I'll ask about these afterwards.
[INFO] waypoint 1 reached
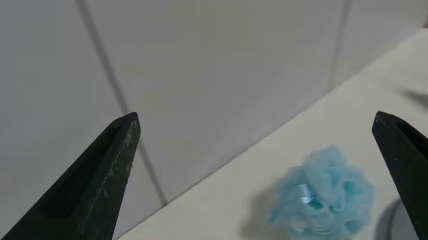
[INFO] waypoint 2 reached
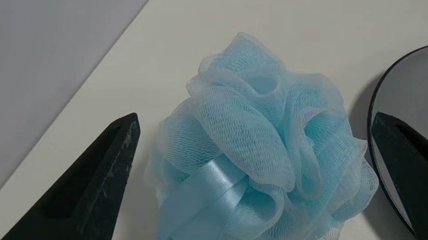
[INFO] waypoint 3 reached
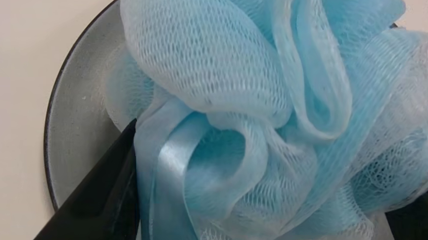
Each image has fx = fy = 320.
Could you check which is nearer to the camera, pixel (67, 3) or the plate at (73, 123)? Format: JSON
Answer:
{"value": "plate at (73, 123)"}
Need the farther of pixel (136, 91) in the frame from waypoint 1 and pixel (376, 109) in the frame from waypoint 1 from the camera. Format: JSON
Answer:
{"value": "pixel (376, 109) in the frame from waypoint 1"}
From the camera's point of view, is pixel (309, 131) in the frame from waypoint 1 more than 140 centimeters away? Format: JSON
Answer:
{"value": false}
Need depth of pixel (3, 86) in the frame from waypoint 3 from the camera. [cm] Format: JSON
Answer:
{"value_cm": 21.2}
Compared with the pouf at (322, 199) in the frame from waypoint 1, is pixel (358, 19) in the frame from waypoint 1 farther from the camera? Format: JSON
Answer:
{"value": true}
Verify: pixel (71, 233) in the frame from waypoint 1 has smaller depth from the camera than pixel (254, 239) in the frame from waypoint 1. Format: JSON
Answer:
{"value": true}
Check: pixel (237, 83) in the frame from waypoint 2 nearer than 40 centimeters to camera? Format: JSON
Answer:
{"value": true}
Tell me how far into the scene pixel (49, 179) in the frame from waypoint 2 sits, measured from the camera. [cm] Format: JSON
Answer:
{"value_cm": 26.9}
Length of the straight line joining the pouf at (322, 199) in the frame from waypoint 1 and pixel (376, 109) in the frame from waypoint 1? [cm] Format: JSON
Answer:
{"value_cm": 31.4}
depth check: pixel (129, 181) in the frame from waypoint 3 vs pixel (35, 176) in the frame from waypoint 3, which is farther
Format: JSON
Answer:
{"value": "pixel (35, 176) in the frame from waypoint 3"}
